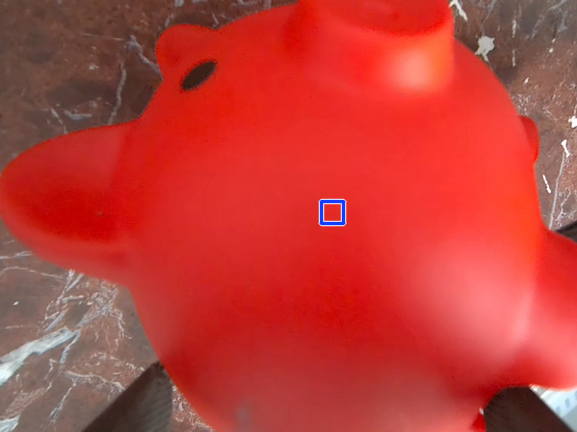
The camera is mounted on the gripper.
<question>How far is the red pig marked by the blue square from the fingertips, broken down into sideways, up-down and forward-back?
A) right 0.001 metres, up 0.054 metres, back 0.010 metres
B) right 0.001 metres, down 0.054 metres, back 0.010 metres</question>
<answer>A</answer>
